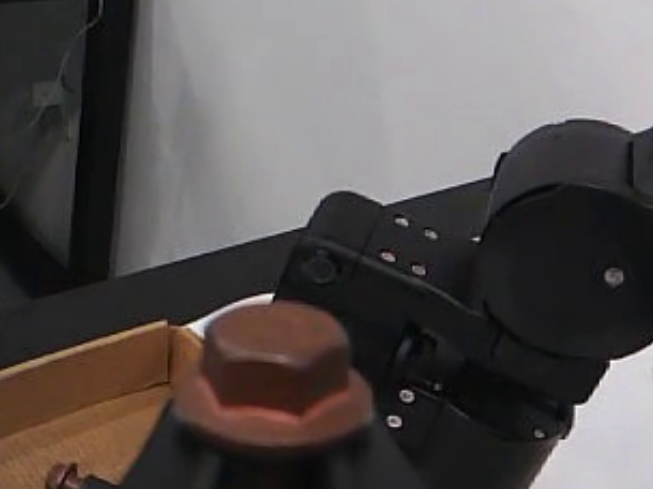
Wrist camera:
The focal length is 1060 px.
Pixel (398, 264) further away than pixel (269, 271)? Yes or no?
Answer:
No
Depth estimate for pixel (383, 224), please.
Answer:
37.8 cm
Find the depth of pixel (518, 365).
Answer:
35.6 cm
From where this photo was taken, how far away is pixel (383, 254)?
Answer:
36.1 cm
